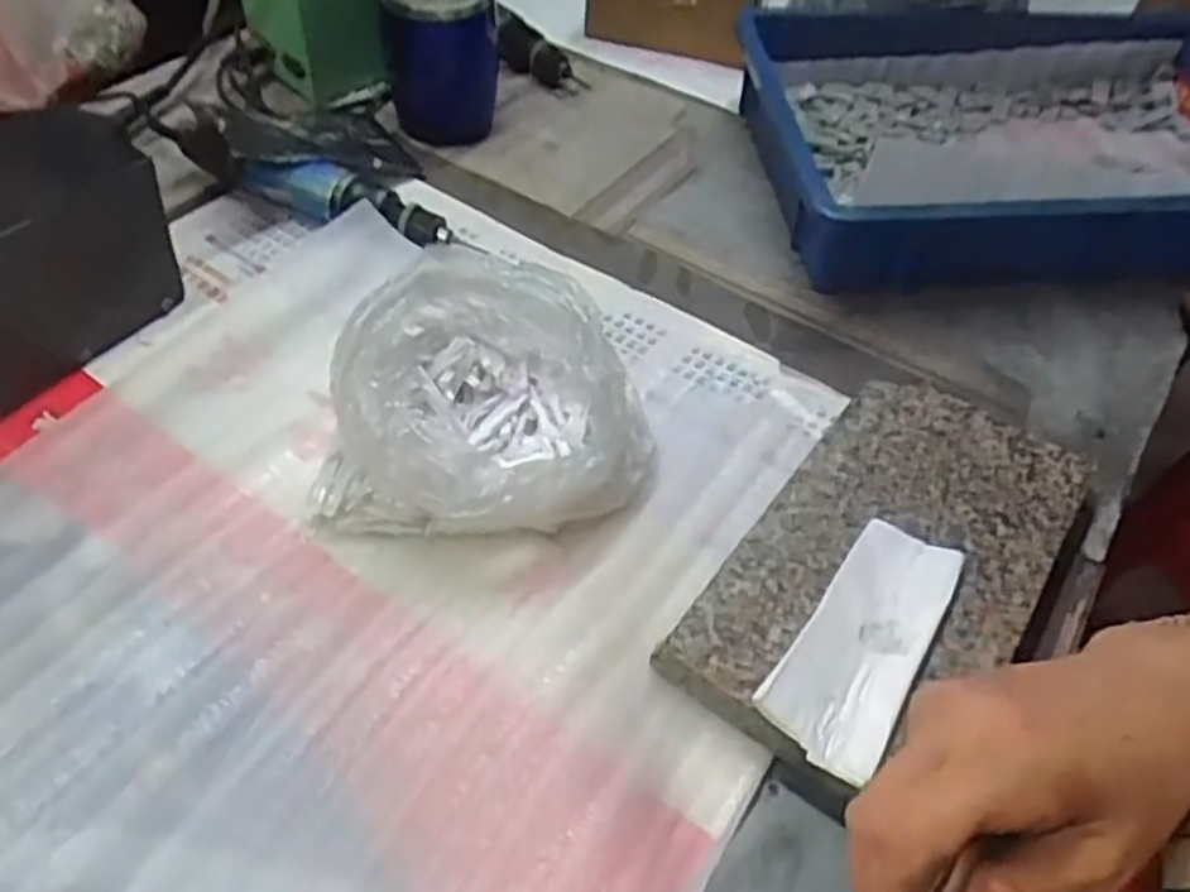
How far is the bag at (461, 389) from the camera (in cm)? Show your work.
Endpoints: (326, 459), (653, 459)
Real size ≈ 17.3 cm
Size in the image = 653 - 326 = 327 px
Focal length ≈ 880 px
Distance from the camera = focal length · real size / size in the image = 880 · 17.3 / 327 = 46.6 cm
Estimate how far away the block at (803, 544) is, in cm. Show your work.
Endpoints: (1011, 425), (764, 745)
Real size ≈ 20.5 cm
Size in the image = √((1011 - 764)² + (745 - 425)²) = 404 px
Distance from the camera = focal length · real size / size in the image = 880 · 20.5 / 404 = 44.7 cm
